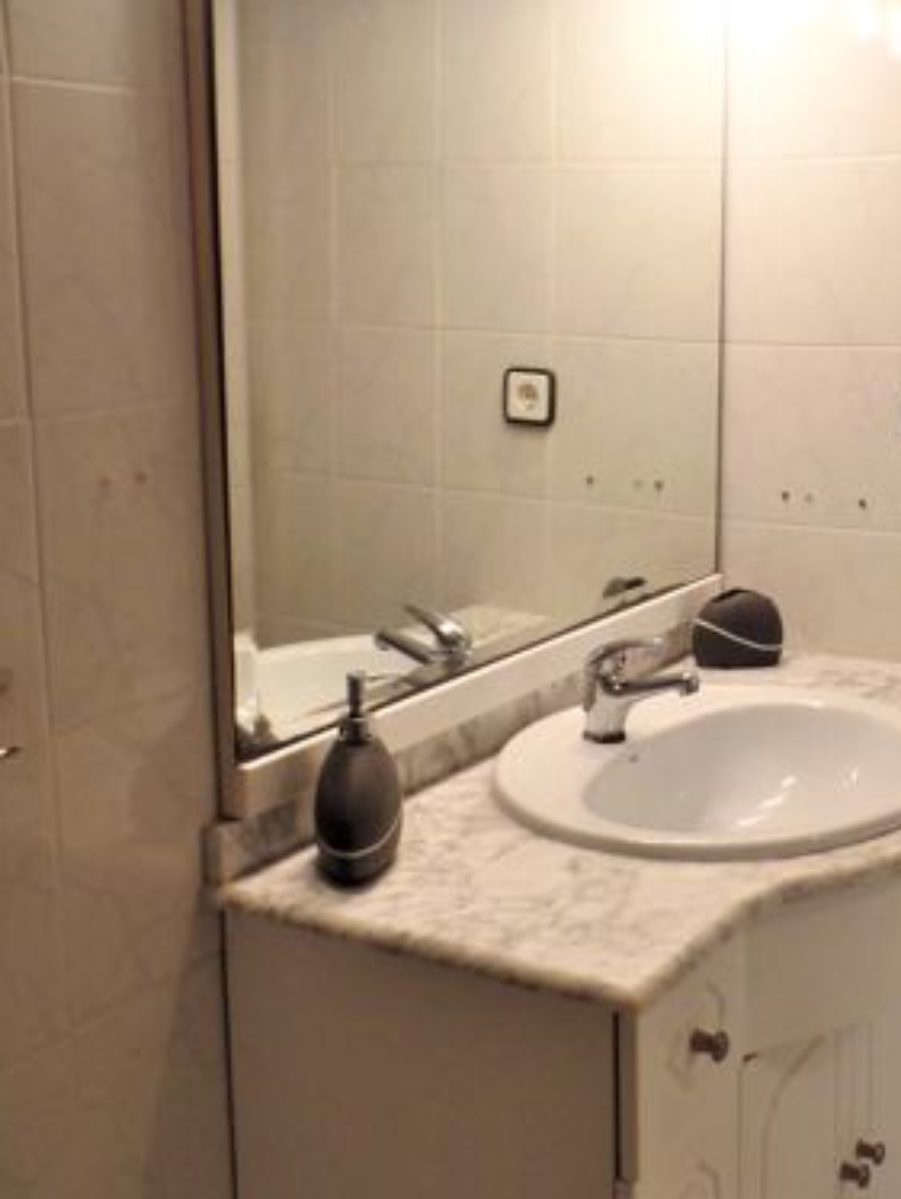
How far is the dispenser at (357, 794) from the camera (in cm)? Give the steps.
Edge pixels: (357, 673), (357, 888)
Actual size ≈ 19.5 cm
Size in the image = 888 - 673 = 215 px
Focal length ≈ 1500 px
Distance = focal length * actual size / size in the image = 1500 * 19.5 / 215 = 136.0 cm
